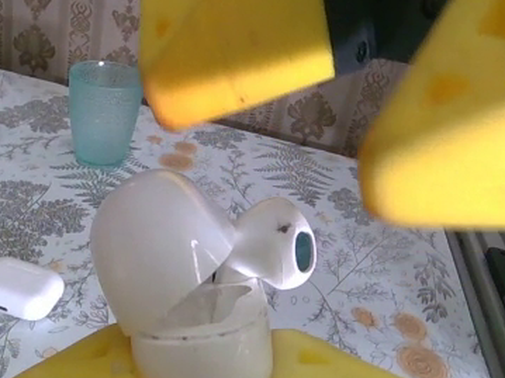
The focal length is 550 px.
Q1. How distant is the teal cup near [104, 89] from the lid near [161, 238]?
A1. 472 mm

